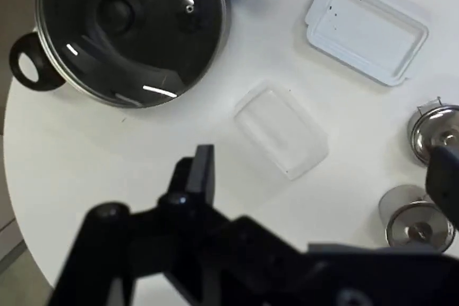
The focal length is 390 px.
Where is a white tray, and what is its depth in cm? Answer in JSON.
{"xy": [368, 33], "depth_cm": 57.5}
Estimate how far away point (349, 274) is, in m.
0.085
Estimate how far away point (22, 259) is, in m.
1.396
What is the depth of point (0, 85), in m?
1.536
